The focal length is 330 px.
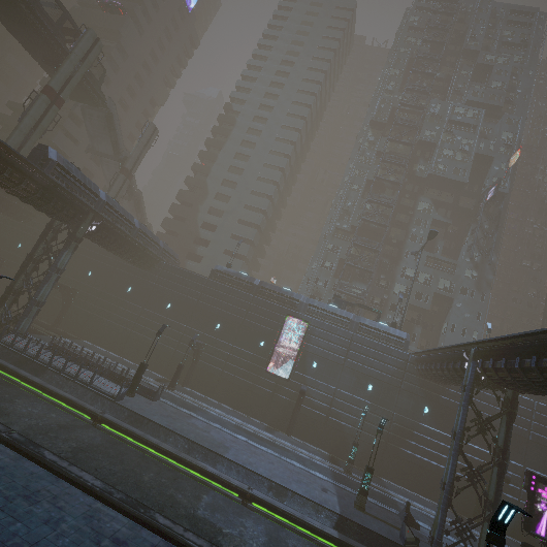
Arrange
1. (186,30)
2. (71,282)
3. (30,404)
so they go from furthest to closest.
(186,30), (71,282), (30,404)

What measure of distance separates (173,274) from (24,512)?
31.8 m

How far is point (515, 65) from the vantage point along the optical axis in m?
59.7

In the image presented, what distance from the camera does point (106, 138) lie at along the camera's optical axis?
44.4 metres

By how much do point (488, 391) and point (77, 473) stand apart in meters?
35.3

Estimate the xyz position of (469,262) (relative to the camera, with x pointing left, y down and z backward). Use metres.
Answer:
(-30.37, -1.83, -50.99)

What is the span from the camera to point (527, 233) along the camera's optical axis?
74971 millimetres

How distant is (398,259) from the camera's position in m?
52.4

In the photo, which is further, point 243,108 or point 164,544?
point 243,108

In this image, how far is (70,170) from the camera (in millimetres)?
24743

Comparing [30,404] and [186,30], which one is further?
[186,30]

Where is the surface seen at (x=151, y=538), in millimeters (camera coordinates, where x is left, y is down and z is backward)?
(3948, 8515, -11269)

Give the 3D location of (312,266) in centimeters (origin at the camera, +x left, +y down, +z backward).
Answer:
(-671, -133, -5689)

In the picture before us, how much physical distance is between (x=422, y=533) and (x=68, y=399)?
23987 mm

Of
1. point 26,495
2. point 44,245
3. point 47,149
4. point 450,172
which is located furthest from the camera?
point 450,172

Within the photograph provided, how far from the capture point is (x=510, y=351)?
1786 cm

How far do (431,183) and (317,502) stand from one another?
51.0 m

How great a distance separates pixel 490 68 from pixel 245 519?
78.1 metres

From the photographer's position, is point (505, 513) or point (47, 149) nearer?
point (505, 513)

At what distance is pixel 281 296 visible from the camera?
38.7 metres

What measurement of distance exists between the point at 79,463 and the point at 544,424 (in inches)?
1529

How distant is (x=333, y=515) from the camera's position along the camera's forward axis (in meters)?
19.6

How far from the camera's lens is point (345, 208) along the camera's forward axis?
55.4 meters
